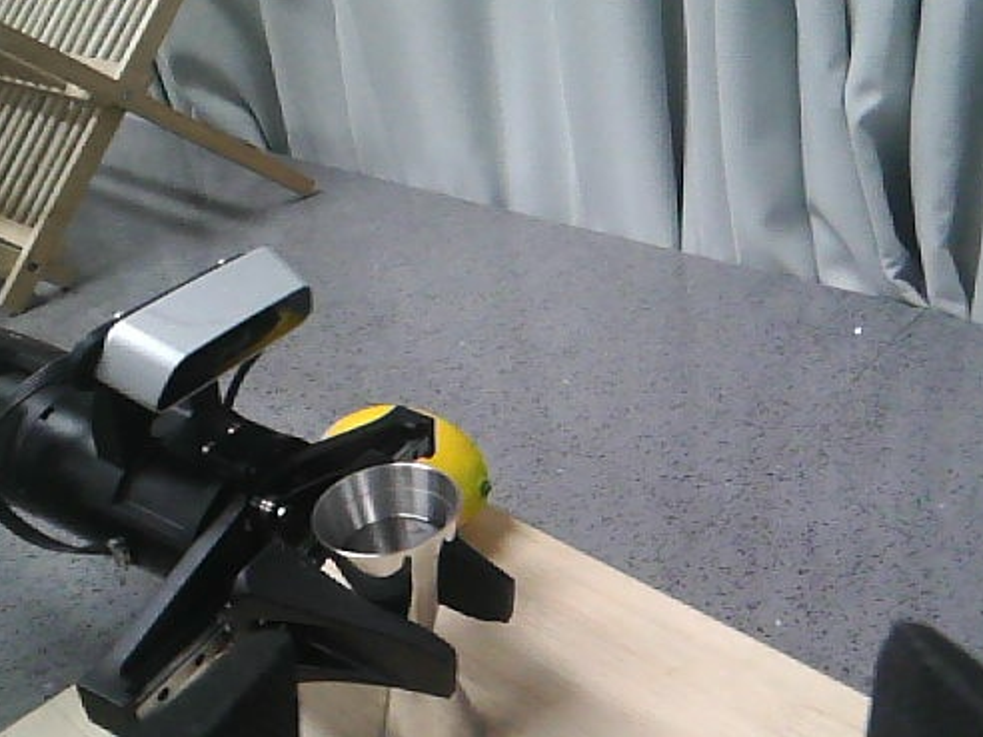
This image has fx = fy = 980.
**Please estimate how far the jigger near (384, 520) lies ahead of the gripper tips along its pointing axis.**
19.6 centimeters

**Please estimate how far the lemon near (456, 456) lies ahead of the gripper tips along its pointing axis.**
31.6 centimeters

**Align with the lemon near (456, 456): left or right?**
Left

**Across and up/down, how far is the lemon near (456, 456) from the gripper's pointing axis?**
6.1 centimeters to the left, then 9.7 centimeters down

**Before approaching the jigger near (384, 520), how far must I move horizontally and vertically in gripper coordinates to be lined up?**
6.9 centimeters to the left, then 7.1 centimeters down

